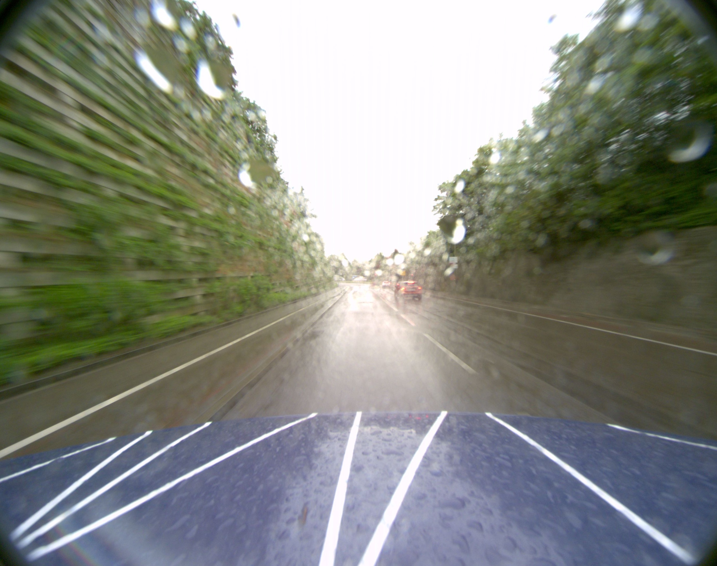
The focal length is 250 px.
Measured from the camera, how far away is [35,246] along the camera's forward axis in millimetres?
4630

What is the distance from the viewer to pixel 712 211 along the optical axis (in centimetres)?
655

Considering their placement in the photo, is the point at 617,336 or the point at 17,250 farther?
the point at 617,336

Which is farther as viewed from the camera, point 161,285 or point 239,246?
point 239,246

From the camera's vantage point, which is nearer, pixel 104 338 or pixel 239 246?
pixel 104 338

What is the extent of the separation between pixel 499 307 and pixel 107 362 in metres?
16.0

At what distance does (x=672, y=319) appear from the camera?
6560 millimetres

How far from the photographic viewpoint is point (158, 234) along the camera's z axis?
724cm

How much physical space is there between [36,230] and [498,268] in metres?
19.9

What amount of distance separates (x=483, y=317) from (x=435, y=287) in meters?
25.2

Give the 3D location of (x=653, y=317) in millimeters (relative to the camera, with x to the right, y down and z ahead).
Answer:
(8147, 892, 6979)

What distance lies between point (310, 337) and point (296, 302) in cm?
1043

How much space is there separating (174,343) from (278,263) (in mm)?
13443

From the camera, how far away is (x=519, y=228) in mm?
12381

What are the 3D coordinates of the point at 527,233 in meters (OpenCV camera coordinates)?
(8.21, -2.54, 12.33)

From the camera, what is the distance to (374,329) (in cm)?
893

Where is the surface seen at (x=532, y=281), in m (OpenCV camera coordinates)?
(8.93, -0.23, 13.02)

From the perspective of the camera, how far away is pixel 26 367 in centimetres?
383

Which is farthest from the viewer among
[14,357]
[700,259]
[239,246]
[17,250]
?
[239,246]

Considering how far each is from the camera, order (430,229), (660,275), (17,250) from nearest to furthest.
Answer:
(17,250) < (660,275) < (430,229)

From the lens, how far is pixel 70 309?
170 inches

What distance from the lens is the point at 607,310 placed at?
843 cm

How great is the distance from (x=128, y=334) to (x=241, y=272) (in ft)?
24.9
